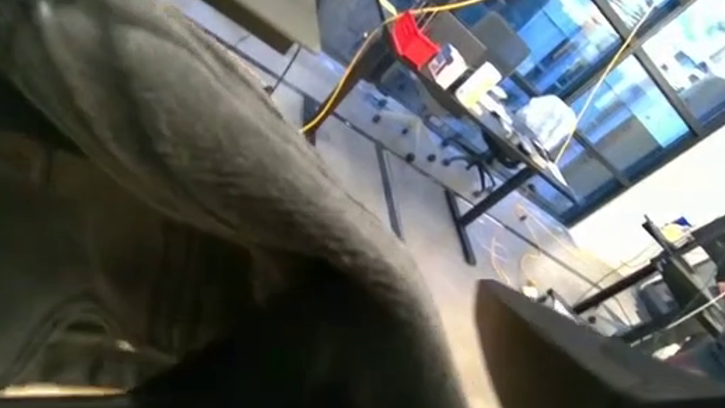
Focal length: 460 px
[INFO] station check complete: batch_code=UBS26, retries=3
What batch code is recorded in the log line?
The recorded batch code is UBS26.
Is the point located at (x=184, y=177) in excess of 0.03 meters from the lens? (yes/no)
yes
What's the distance from my viewpoint to point (x=442, y=175) (meters)? A rough figure will do. Just the number.
3.6
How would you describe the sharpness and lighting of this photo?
The photo is somewhat blurry, with bright light around the windows and deep shadow at the lower left.
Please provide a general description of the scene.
The photo shows a tilted view of an indoor workspace with a cluttered desk, large windows and cables running across the area. A large grey, fabric-like form fills much of the left side, close to the camera. Further equipment and clutter are visible at the right edge.
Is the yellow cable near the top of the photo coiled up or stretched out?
Stretched out
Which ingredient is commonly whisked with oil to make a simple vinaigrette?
Vinegar
